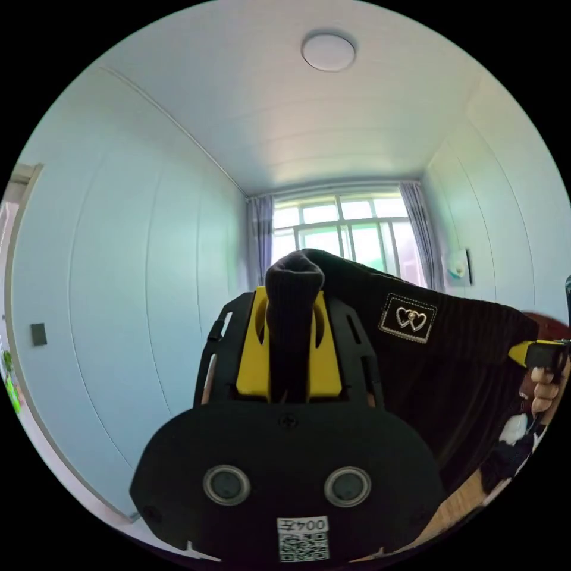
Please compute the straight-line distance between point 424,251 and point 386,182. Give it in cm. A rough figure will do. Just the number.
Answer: 161
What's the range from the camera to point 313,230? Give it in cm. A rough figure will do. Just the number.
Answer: 306
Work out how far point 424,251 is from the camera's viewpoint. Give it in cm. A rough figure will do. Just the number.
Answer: 238
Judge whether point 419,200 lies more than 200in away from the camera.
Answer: no
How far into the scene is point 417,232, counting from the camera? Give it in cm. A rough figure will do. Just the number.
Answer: 245
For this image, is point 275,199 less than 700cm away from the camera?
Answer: yes
